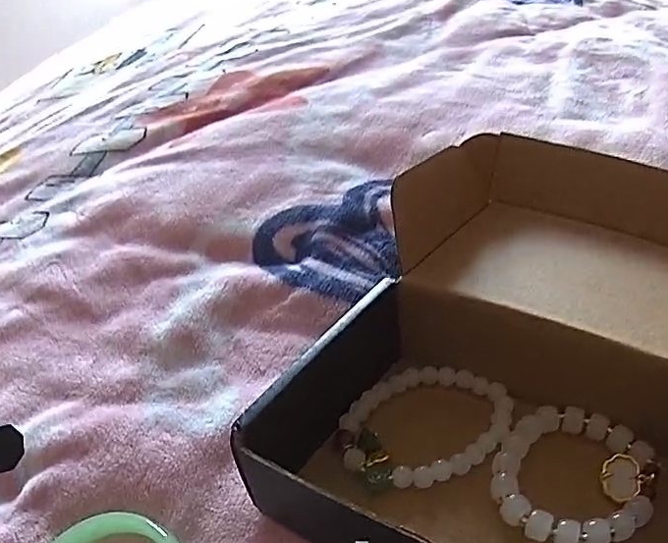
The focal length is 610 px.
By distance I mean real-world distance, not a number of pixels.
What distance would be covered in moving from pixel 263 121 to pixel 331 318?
0.753ft

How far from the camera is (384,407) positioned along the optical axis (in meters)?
0.235

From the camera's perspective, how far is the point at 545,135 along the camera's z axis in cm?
36.9

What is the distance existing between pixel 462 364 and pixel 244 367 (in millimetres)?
98

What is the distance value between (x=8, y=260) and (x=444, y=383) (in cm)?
32.7

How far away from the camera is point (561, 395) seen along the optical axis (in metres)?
0.217

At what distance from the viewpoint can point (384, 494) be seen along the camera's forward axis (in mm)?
201

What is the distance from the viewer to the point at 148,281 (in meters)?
0.340

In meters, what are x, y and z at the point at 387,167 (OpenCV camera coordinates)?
(0.033, -0.066, 0.375)

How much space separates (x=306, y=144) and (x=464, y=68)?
0.180 m

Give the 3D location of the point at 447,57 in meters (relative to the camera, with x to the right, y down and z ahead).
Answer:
(0.103, -0.202, 0.531)

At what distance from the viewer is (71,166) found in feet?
1.670

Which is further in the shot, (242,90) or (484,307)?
(242,90)

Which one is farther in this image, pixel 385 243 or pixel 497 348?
pixel 385 243

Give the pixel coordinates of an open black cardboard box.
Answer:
(280,468)

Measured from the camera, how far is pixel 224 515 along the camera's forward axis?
8.12 inches

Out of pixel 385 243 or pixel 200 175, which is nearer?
pixel 385 243

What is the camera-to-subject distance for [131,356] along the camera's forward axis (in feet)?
0.948
